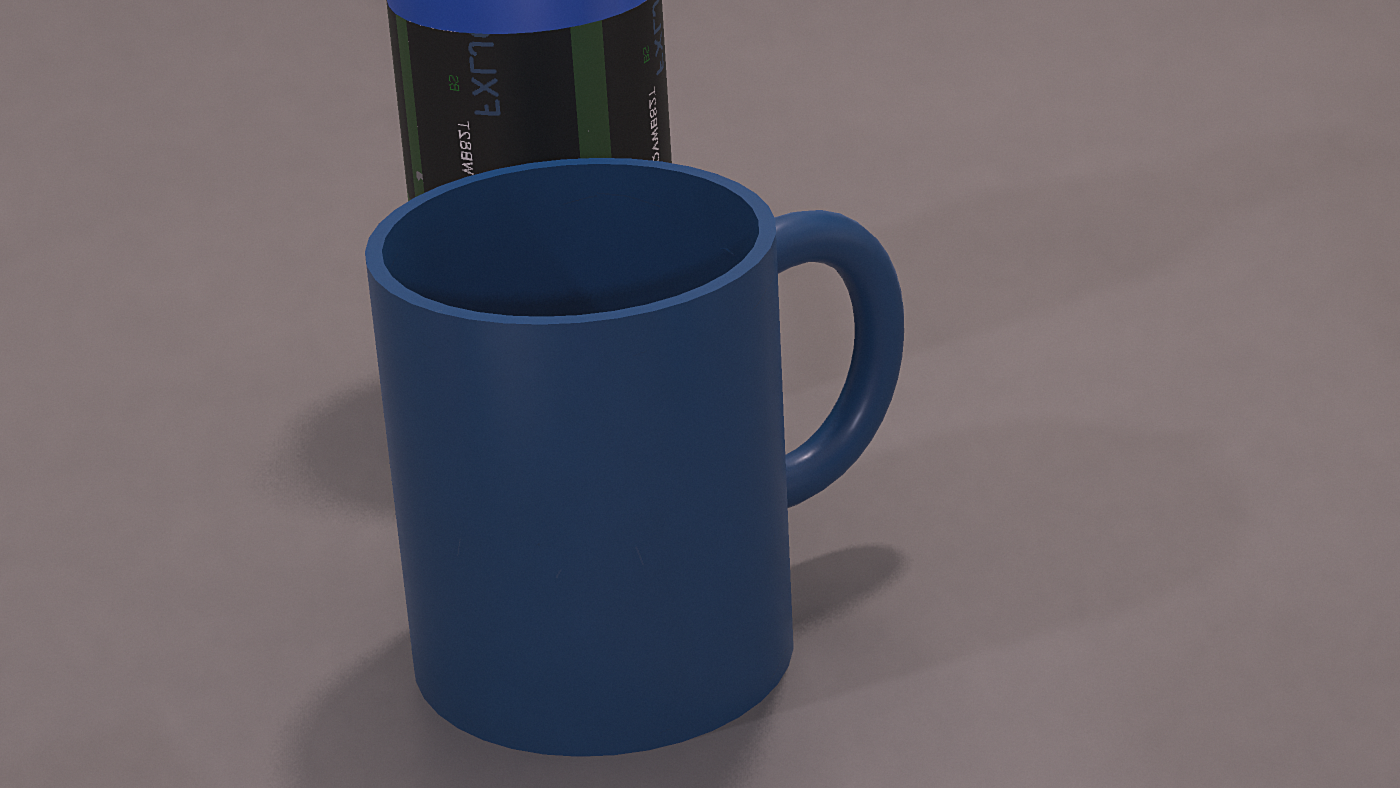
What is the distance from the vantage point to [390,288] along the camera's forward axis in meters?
0.459

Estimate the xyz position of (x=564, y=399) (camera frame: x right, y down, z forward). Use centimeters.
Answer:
(-2.3, 0.1, 44.9)

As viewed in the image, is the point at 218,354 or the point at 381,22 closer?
the point at 218,354

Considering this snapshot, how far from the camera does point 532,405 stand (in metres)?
0.450

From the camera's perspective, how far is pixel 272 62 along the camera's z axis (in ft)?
2.695

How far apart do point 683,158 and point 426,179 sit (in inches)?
7.08

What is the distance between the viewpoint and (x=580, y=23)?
1.772 feet

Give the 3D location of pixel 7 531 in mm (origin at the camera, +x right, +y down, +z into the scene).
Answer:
(-146, 29, 567)

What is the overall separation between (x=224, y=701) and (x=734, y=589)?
10.1cm

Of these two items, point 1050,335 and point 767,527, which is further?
point 1050,335

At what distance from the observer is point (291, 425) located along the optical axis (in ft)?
1.981

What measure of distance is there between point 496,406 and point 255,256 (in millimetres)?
253

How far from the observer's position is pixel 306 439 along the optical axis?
597 millimetres

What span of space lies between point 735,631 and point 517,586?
4.2cm

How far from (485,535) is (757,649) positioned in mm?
57

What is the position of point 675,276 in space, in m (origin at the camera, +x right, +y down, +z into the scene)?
(-0.005, -0.022, 0.510)

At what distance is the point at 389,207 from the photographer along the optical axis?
71.4cm

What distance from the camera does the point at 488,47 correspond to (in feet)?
1.771

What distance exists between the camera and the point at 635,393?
0.451 m

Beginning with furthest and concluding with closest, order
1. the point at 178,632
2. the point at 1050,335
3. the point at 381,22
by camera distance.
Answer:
the point at 381,22, the point at 1050,335, the point at 178,632

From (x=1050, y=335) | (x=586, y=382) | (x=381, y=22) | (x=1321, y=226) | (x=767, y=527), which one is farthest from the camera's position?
(x=381, y=22)

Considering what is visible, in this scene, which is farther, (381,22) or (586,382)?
(381,22)

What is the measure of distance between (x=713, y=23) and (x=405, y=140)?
0.916 ft
